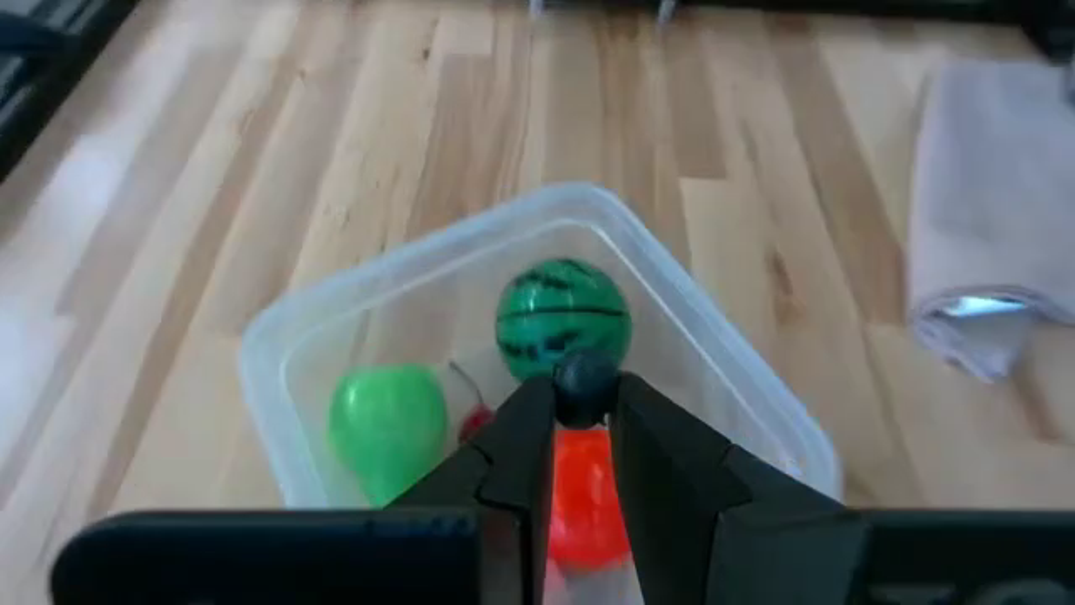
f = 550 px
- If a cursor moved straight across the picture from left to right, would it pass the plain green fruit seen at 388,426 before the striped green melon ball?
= yes
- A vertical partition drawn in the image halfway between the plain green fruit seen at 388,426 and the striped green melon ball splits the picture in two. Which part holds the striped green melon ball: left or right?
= right
